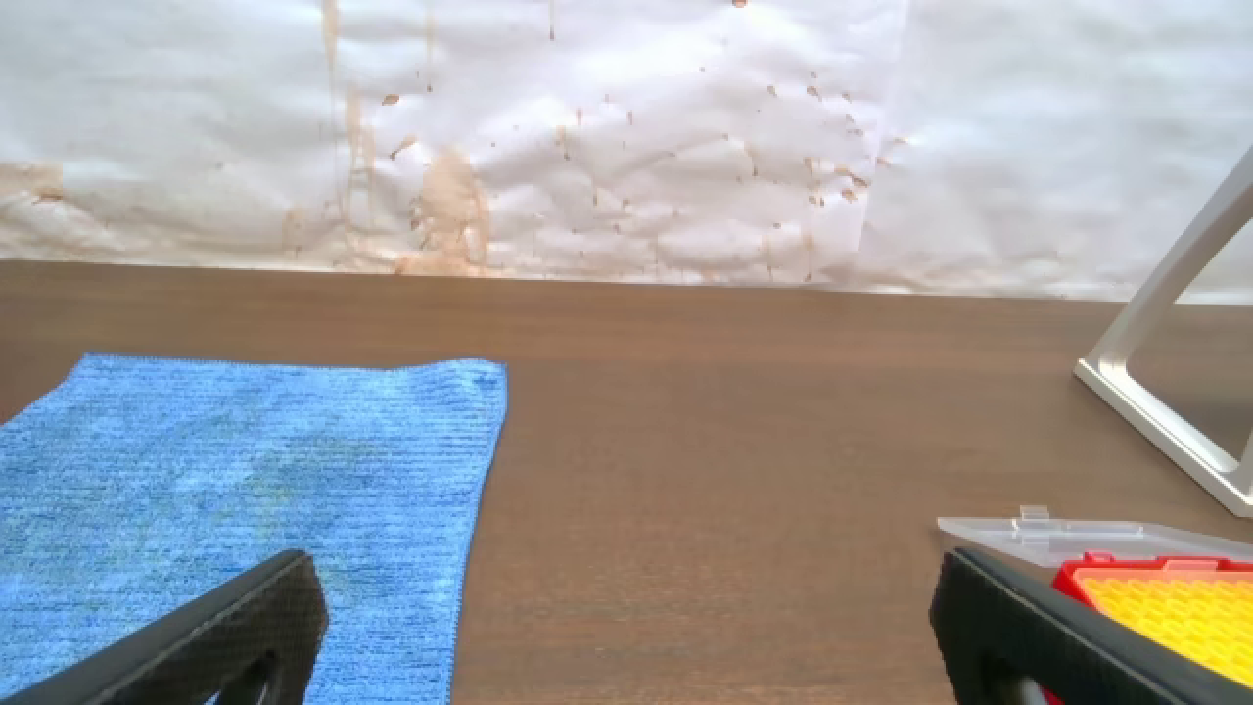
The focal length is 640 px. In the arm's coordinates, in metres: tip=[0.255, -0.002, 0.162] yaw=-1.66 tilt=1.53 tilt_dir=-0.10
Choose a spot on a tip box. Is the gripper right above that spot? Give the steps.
Tip box: pixel (1165, 600)
Going straight down, the gripper lands: below the picture
Error right in the picture ≈ 0.218 m
Error up in the picture ≈ 0.115 m
Picture right, in the arm's axes = (cos(yaw), sin(yaw)) = (cos(-1.66), sin(-1.66)) = (-0.089, -0.996)
Picture up, in the arm's axes = (-sin(yaw), cos(yaw)) = (0.996, -0.089)
Move = error right * picture right + error up * picture up = 0.218 * (-0.089, -0.996) + 0.115 * (0.996, -0.089) = (0.095, -0.227) m
Goal = tip + move = (0.255, -0.002) + (0.095, -0.227) = (0.350, -0.229) m
Length of the move = sqrt(0.095^2 + (-0.227)^2) = 0.246 m
Lined up (within 0.02 m)? 0.246 >= 0.02, so no
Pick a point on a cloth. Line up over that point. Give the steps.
Cloth: pixel (237, 488)
Going straight down, the gripper lands: below the picture
Error right in the picture ≈ -0.204 m
Error up in the picture ≈ 0.185 m
Picture right, in the arm's axes = (cos(yaw), sin(yaw)) = (cos(-1.66), sin(-1.66)) = (-0.089, -0.996)
Picture up, in the arm's axes = (-sin(yaw), cos(yaw)) = (0.996, -0.089)
Move = error right * picture right + error up * picture up = -0.204 * (-0.089, -0.996) + 0.185 * (0.996, -0.089) = (0.202, 0.187) m
Goal = tip + move = (0.255, -0.002) + (0.202, 0.187) = (0.457, 0.185) m
Length of the move = sqrt(0.202^2 + 0.187^2) = 0.275 m
Lined up already (within 0.02 m)? 0.275 >= 0.02, so no
